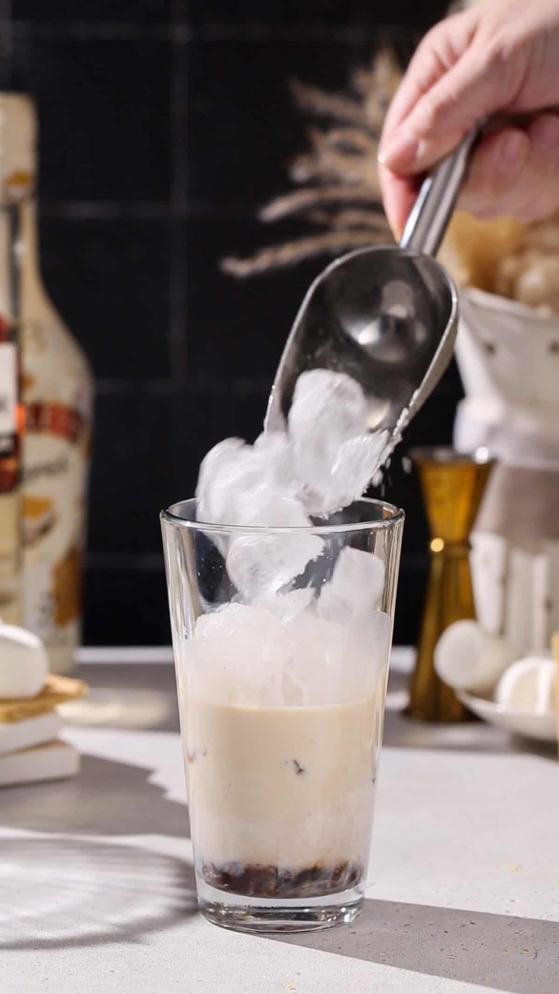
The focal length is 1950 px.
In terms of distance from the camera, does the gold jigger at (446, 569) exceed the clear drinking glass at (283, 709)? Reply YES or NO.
YES
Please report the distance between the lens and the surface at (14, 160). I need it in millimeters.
924 millimeters
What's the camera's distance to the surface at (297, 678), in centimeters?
63 centimeters
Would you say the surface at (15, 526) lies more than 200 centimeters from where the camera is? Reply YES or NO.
NO
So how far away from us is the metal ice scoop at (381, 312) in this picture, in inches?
30 inches
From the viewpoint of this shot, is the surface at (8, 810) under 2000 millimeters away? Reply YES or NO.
YES
